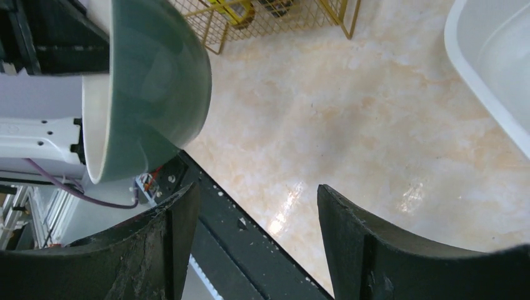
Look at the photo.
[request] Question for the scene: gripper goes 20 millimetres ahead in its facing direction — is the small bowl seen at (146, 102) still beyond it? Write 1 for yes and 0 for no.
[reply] 1
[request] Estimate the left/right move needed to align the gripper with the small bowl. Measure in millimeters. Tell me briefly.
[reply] Roughly 65 millimetres to the left for the small bowl.
